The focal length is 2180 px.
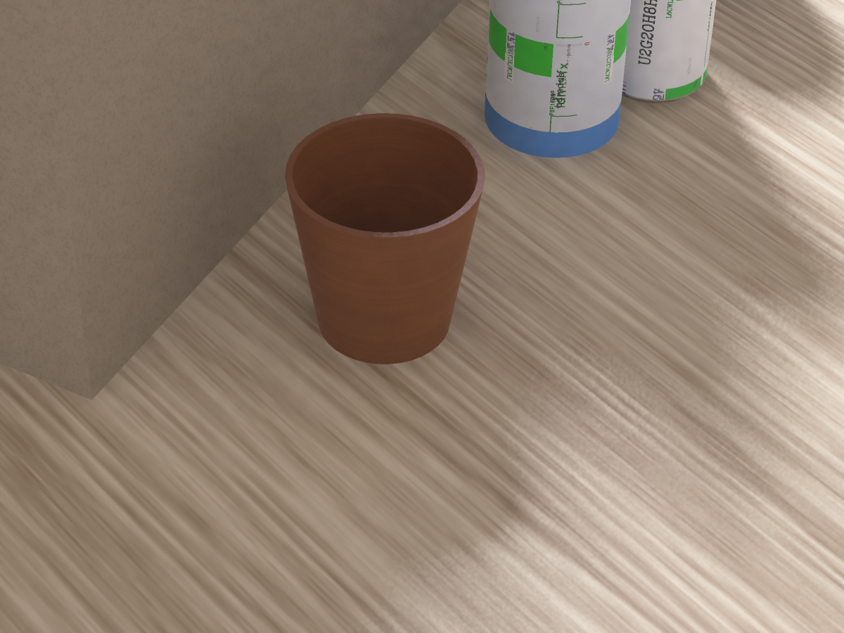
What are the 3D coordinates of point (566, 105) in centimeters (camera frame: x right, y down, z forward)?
(6.6, -9.7, 100.0)

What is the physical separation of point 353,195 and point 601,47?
5.66 inches

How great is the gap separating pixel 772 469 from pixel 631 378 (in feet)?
0.242

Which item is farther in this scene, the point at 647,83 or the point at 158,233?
the point at 647,83

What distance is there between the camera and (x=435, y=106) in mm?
1049

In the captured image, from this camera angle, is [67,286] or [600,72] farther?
[600,72]

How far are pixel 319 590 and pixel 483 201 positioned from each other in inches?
9.59

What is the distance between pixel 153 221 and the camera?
892 millimetres

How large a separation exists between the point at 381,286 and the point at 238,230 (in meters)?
0.116

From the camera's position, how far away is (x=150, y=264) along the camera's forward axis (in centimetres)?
90.2

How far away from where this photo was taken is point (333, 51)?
0.995m

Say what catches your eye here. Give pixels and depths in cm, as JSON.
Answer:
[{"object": "cup", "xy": [390, 192], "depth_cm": 92.9}]

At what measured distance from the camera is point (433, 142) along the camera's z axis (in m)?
0.909

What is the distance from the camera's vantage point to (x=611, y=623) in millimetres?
811

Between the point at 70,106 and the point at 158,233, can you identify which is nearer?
the point at 70,106

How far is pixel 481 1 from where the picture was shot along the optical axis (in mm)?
1116

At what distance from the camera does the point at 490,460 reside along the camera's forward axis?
0.873m

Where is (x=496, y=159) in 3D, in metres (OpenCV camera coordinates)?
(0.035, -0.074, 1.019)
